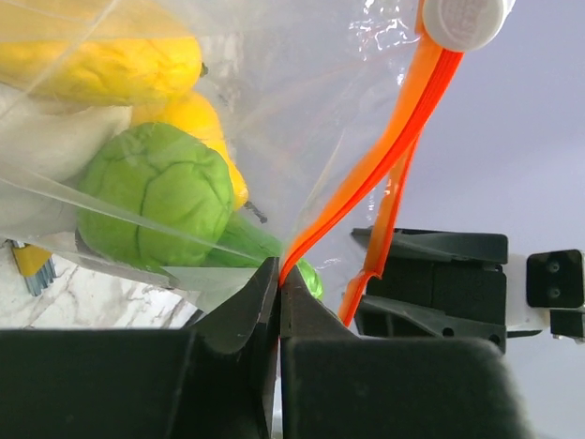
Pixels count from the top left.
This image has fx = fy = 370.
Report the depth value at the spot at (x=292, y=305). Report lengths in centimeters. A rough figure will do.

about 9 cm

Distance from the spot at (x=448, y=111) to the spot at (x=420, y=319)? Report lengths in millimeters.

about 557 mm

